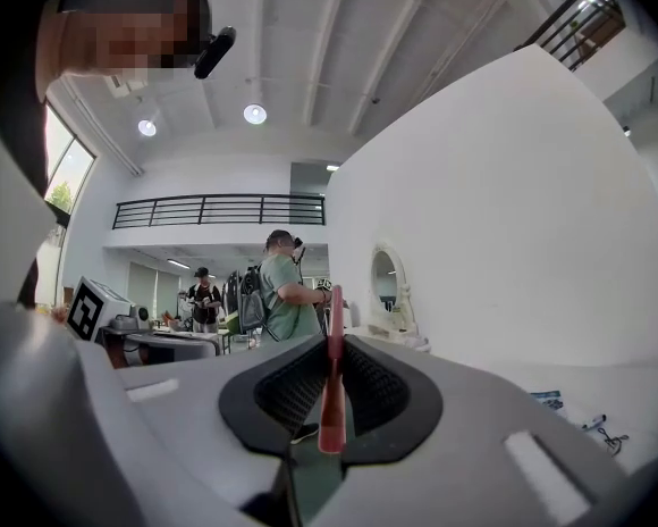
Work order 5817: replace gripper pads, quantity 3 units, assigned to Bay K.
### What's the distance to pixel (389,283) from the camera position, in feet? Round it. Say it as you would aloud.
five feet

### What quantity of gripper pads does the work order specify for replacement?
The work order specifies 3 units.

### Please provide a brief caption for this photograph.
A wide-angle view from a gripper shows a bright, high-ceilinged white room with people at work in the background.

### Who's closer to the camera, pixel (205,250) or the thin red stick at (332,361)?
the thin red stick at (332,361)

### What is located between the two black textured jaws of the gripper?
A slender reddish object

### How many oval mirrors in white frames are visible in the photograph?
There is one oval mirror in a white frame.

